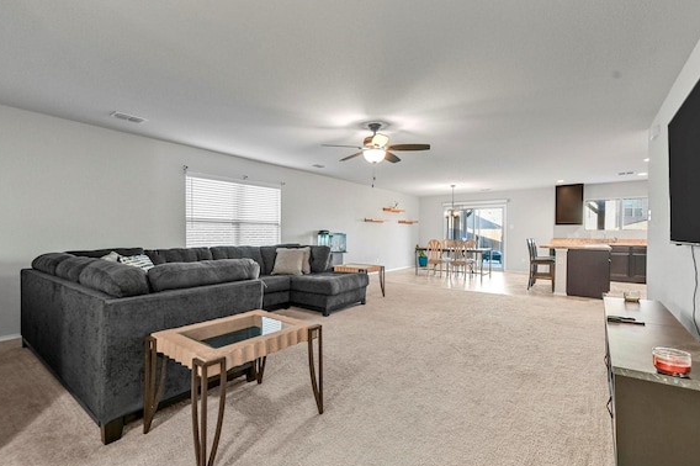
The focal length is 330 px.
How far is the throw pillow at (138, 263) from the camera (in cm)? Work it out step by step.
Endpoints: (120, 255), (154, 266)
Real span ≈ 38.8 cm
Span in the image = √((154 − 120)² + (266 − 255)²) = 36 px
Depth = focal length × real span / span in the image = 330 × 38.8 / 36 = 355.7 cm
